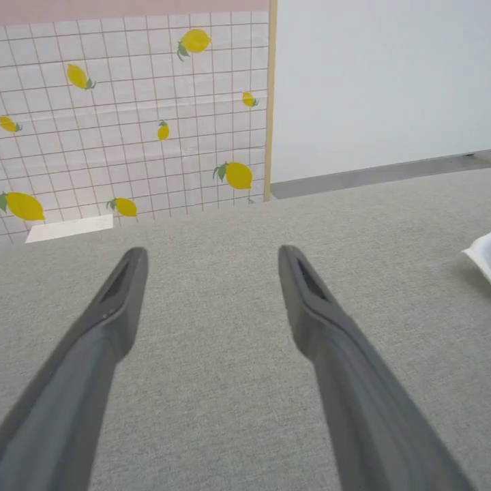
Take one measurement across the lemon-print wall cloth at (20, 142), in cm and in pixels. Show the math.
Actual size: about 47.5 cm
Opposite edges: (5, 26), (31, 226)
Size in the image = sqrt((31 - 5)^2 + (226 - 26)^2) = 202 px
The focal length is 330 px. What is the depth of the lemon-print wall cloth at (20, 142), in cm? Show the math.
Depth = focal length * actual size / size in the image = 330 * 47.5 / 202 = 77.6 cm
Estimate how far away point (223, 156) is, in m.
0.933
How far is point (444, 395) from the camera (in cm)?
20.6
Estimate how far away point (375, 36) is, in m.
1.035
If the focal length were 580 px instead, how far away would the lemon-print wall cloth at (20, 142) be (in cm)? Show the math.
Depth = focal length * actual size / size in the image = 580 * 47.5 / 202 = 136.4 cm
